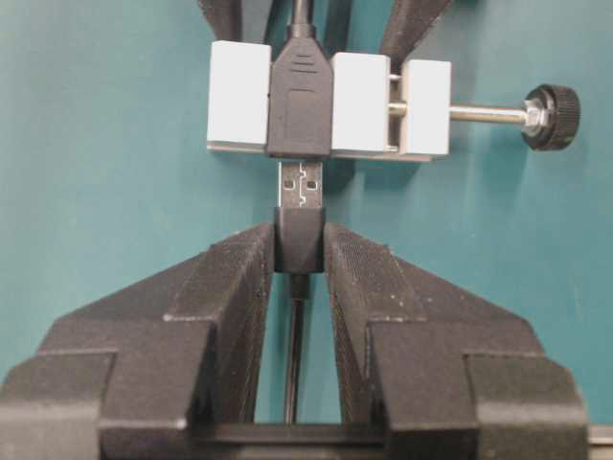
Range to the spot at pixel column 214, row 267 in metres? Answer in a sentence.
In this image, the depth of the spot at pixel column 214, row 267 is roughly 0.115 meters.

Range to the spot at pixel column 357, row 60 in metres? Answer in a sentence.
The spot at pixel column 357, row 60 has a depth from the camera of 0.170 meters.

Depth of the spot at pixel column 561, row 37 from the viewer in metres? Answer in a sentence.
From the lens, the spot at pixel column 561, row 37 is about 0.203 meters away.

